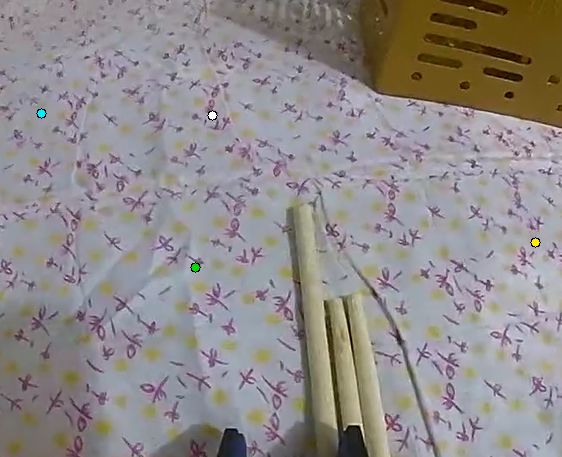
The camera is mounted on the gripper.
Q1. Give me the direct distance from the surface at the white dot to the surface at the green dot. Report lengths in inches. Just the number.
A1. 2.8

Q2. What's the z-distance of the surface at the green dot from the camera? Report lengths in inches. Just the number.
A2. 6.1

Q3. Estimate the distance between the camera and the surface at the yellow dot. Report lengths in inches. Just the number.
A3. 6.9

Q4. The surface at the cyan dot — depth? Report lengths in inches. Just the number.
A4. 7.5

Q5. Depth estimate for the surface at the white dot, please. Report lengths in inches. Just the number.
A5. 7.7

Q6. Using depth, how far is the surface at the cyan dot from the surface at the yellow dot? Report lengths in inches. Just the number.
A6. 8.1

